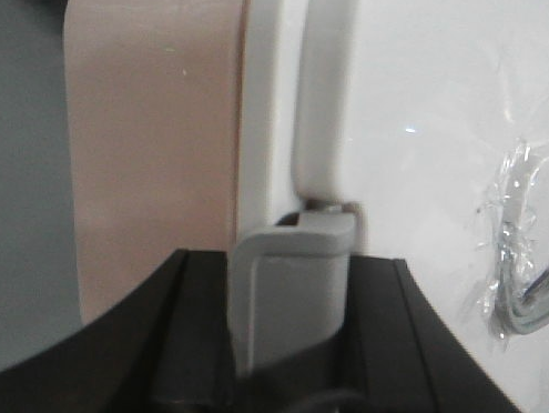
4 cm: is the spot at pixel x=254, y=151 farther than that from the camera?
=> Yes
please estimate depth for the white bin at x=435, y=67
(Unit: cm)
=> 12.0 cm
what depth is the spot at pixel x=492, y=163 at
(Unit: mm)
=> 156 mm
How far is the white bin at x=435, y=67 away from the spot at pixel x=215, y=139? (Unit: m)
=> 0.052 m
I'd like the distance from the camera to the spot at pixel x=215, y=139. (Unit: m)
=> 0.108 m
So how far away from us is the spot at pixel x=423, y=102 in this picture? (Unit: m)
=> 0.121 m
